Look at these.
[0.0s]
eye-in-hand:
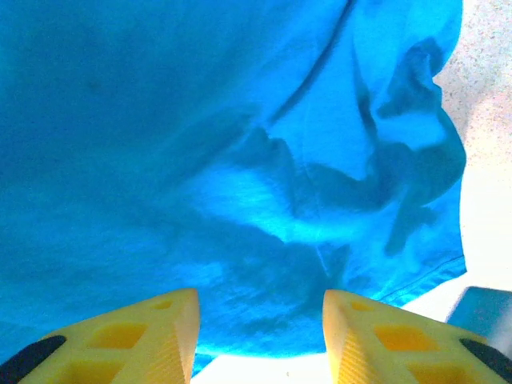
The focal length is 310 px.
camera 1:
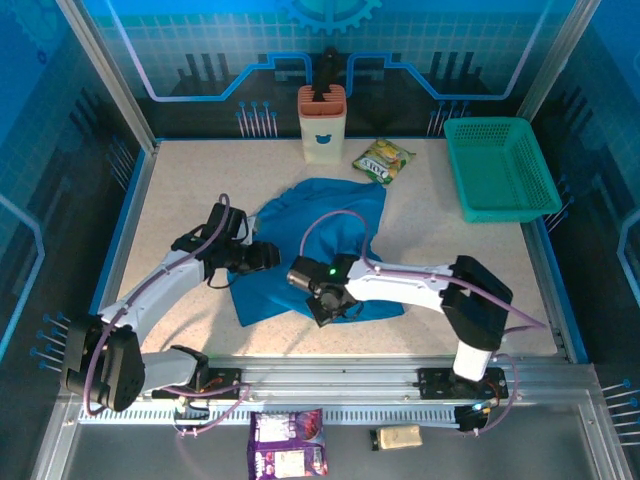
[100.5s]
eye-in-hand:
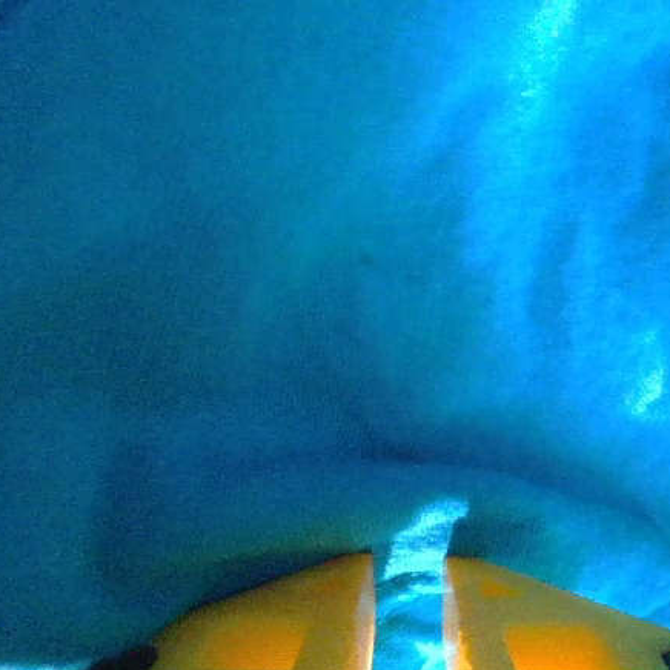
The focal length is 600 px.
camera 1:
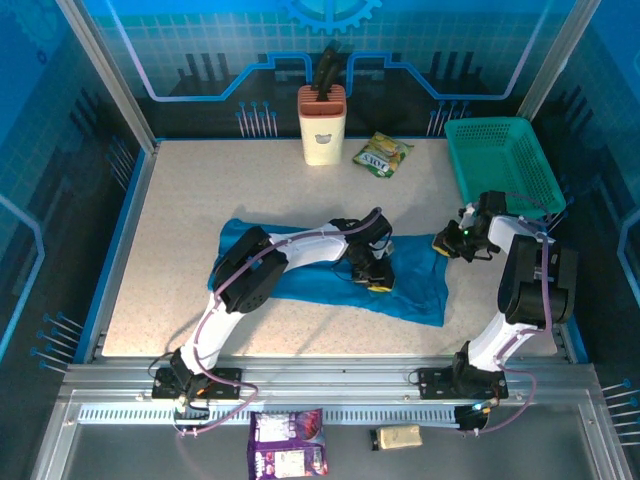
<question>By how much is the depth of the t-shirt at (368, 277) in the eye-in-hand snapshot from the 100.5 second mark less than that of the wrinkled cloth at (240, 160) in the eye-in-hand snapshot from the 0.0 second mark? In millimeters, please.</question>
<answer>128 millimetres</answer>
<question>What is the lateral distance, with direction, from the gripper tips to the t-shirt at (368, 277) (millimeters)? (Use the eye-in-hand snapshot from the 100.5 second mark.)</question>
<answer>5 millimetres left</answer>
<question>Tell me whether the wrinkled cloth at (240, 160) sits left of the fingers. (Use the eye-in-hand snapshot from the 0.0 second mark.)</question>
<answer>yes</answer>
